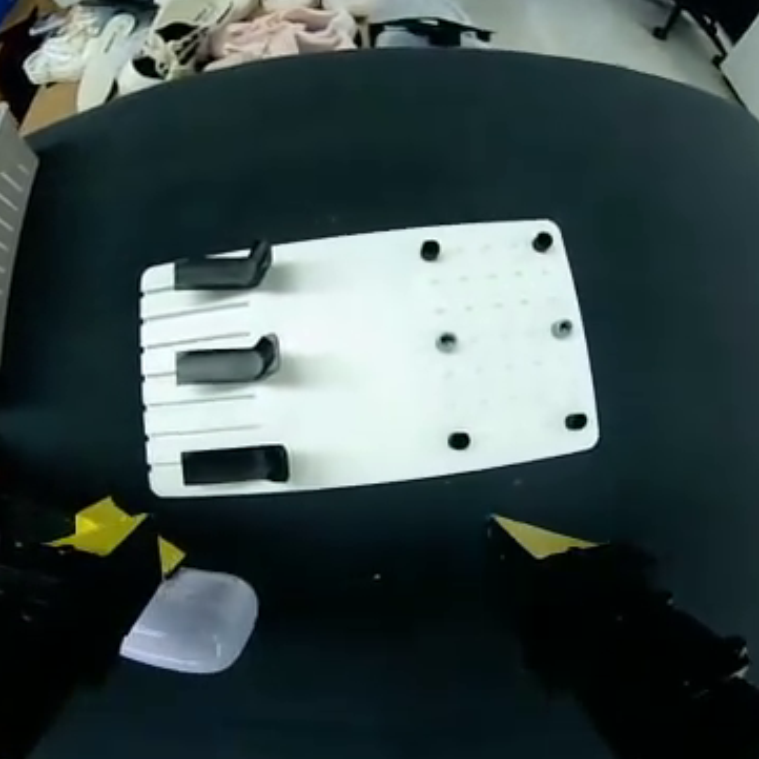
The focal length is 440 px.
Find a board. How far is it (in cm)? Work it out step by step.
Position in the image: (379, 358)
Endpoints: (349, 237), (376, 481)
Size in the image = √((376 − 349)² + (481 − 237)²) = 245 px
Real size ≈ 15.8 cm
Distance from the camera = focal length × real size ÷ size in the image = 440 × 15.8 ÷ 245 = 28.4 cm
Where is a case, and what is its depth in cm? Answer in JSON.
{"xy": [192, 621], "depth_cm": 11.6}
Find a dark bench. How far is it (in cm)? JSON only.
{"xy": [482, 148], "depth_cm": 29.5}
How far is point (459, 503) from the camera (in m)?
0.261
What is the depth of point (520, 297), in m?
0.269
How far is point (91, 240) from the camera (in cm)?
31.9
